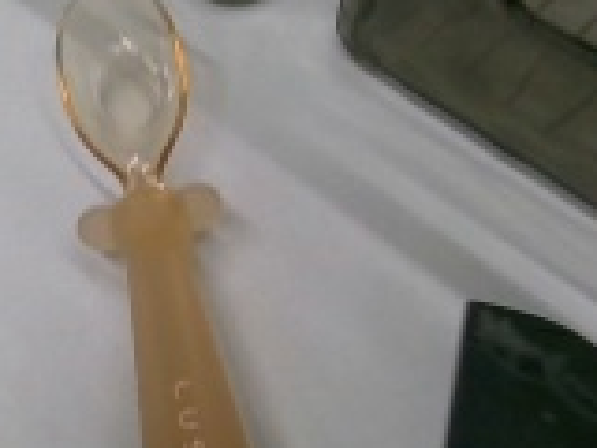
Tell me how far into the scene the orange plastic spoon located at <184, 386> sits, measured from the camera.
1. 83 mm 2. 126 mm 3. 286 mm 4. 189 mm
2
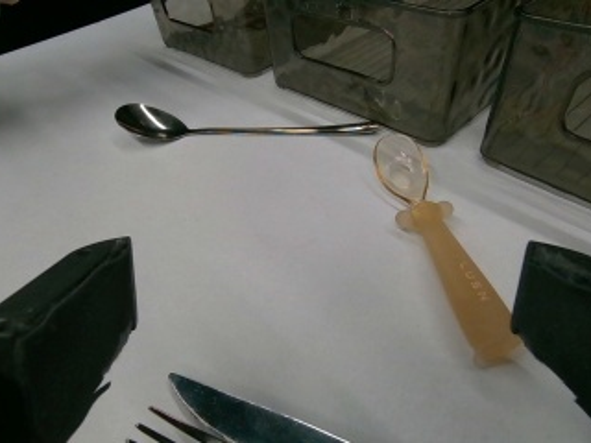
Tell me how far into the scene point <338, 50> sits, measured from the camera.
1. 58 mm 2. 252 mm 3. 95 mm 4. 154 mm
2
